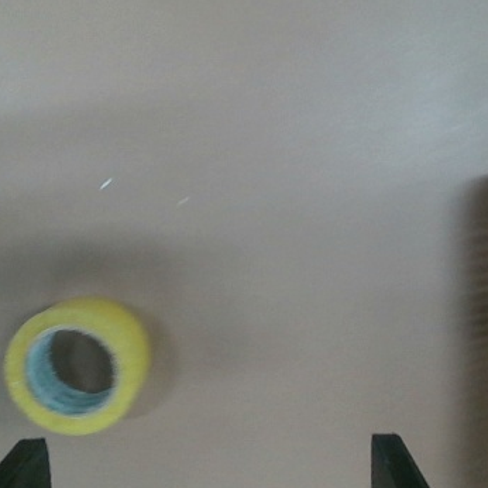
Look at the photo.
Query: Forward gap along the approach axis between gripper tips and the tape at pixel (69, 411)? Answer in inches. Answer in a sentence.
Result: Ignoring sideways offset, the tape at pixel (69, 411) is ahead of the fingertips along the gripper's axis by 10.2 inches.
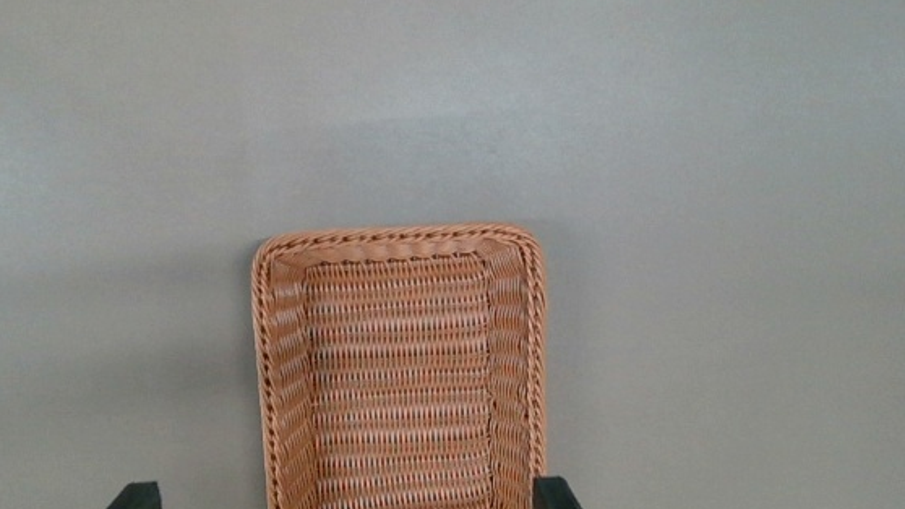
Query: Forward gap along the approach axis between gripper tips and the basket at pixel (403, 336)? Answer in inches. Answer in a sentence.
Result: Ignoring sideways offset, the basket at pixel (403, 336) is ahead of the fingertips along the gripper's axis by 16.2 inches.
